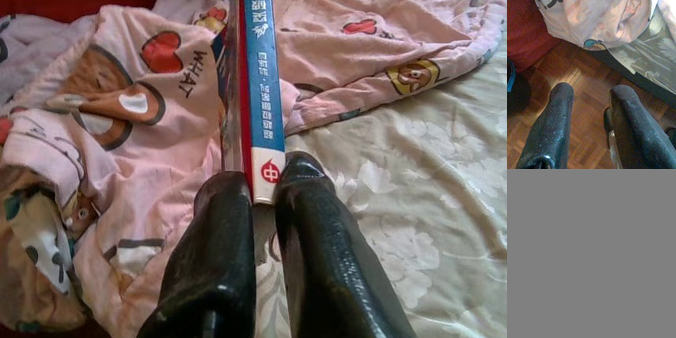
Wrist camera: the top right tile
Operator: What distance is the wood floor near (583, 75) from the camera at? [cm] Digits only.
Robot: 69.9
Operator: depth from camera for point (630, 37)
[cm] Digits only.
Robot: 33.1
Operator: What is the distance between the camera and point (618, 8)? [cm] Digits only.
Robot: 28.1
